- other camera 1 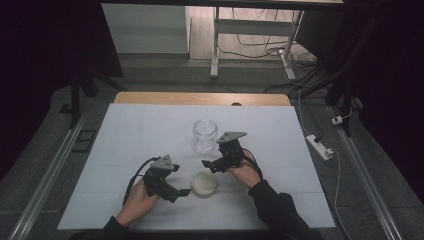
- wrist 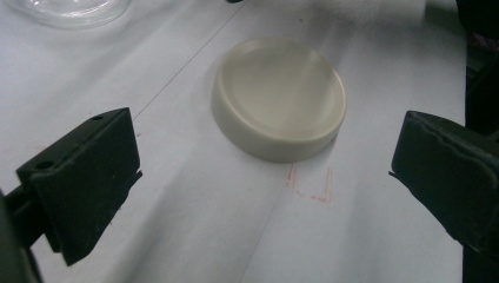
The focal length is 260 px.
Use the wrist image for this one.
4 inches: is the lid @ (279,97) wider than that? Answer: no
